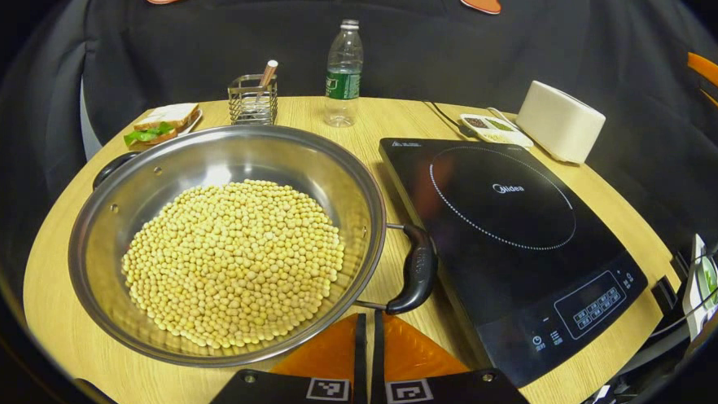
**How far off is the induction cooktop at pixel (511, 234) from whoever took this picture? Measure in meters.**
Around 0.218 m.

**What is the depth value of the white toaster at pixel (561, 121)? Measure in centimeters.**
It's about 40.8 cm away.

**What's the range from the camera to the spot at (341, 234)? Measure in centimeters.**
It's 23.8 cm away.

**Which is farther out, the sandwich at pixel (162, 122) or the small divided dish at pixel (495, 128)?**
The small divided dish, by depth.

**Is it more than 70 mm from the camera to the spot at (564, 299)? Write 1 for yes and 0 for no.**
1

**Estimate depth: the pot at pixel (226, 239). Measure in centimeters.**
About 22.4 cm.

